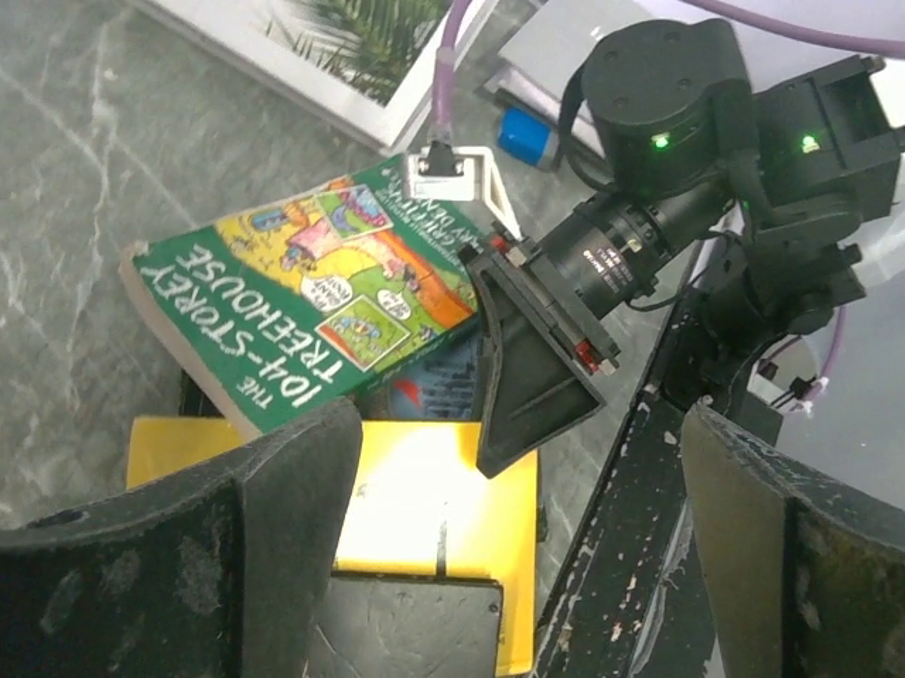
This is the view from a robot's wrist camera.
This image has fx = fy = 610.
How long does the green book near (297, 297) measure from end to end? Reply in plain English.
I make the green book near (297, 297) about 19.5 cm.
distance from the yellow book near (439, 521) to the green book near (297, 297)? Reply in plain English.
I'd say 15.0 cm.
